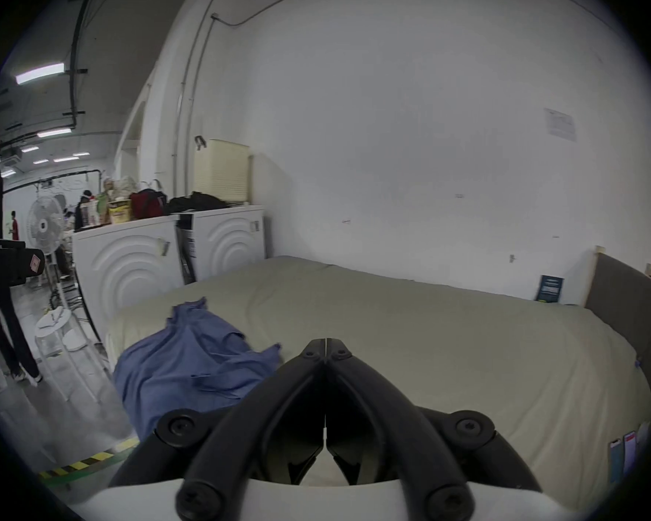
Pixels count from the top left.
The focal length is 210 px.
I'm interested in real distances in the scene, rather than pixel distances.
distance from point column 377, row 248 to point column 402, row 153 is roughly 55.8 cm
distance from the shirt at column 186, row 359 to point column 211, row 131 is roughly 208.9 cm
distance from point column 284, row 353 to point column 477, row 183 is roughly 113.0 cm
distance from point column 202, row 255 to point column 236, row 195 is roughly 60.9 cm
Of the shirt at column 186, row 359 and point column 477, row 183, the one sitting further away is point column 477, row 183.
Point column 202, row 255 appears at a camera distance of 104.8 cm.
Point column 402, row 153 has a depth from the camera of 99.3 cm.
